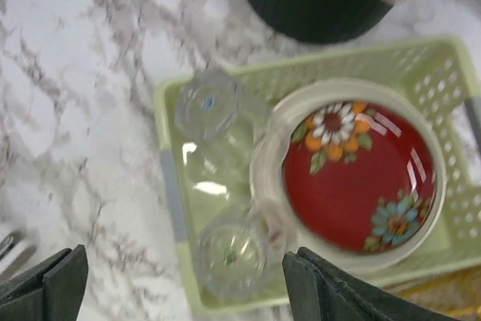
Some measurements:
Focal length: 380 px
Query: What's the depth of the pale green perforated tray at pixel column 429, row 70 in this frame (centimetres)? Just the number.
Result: 38.6
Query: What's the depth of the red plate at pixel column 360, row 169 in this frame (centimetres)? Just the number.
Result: 39.7
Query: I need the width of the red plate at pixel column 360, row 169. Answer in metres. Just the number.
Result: 0.155
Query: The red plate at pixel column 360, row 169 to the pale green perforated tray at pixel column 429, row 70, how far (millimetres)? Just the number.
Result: 122
